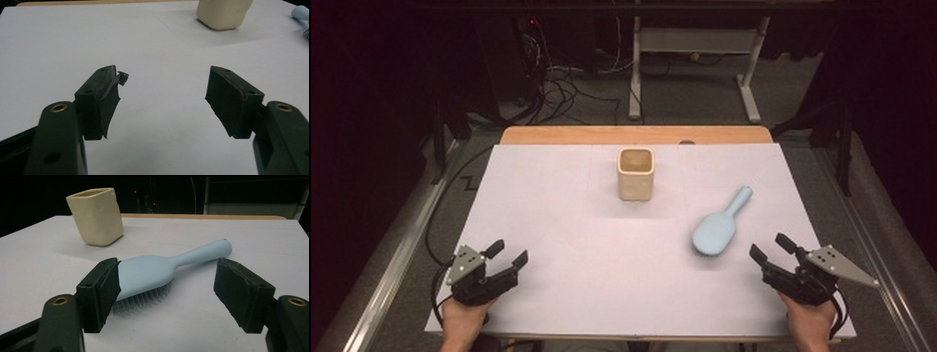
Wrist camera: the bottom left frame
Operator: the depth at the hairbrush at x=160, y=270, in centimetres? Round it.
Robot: 19 centimetres
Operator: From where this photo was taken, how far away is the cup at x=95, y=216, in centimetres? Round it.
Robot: 30 centimetres
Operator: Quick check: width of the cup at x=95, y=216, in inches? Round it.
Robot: 4 inches
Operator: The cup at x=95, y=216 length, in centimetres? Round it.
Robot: 13 centimetres
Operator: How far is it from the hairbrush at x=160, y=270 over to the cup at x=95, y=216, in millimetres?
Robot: 193 millimetres
